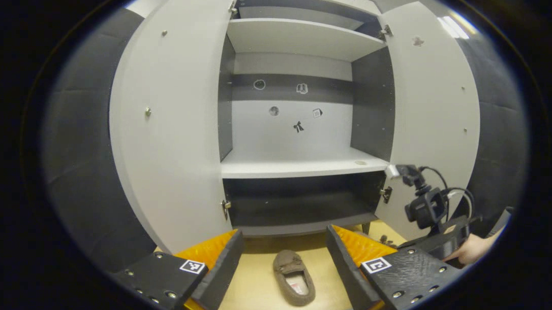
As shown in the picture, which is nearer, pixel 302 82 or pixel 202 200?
pixel 202 200

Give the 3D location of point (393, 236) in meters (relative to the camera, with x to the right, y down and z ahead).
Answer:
(0.398, 0.324, 0.381)

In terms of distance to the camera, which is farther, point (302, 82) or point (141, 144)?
point (302, 82)

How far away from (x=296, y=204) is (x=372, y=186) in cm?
25.7

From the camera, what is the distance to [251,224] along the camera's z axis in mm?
412

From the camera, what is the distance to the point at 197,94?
8.51 inches

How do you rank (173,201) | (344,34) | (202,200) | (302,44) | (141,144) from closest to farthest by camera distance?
1. (141,144)
2. (173,201)
3. (202,200)
4. (344,34)
5. (302,44)

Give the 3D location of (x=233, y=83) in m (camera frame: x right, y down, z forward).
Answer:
(-0.157, -0.296, 0.527)

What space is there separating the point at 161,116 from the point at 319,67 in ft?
1.967

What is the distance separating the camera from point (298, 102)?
0.563 m

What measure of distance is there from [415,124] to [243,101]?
552 millimetres

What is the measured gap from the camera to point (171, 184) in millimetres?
149

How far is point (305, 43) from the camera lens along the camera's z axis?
434 millimetres

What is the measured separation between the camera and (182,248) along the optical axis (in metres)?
0.140

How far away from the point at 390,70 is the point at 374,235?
61.3cm

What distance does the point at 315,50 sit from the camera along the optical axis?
0.486m

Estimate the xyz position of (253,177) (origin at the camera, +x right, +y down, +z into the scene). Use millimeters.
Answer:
(-50, 58, 353)

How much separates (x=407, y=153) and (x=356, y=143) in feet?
0.842

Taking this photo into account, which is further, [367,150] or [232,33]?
[367,150]

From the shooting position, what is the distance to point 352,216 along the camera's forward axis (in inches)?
16.14

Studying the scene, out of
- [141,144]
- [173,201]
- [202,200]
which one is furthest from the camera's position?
[202,200]

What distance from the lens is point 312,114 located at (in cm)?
57.7

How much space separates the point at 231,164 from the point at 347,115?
0.486m
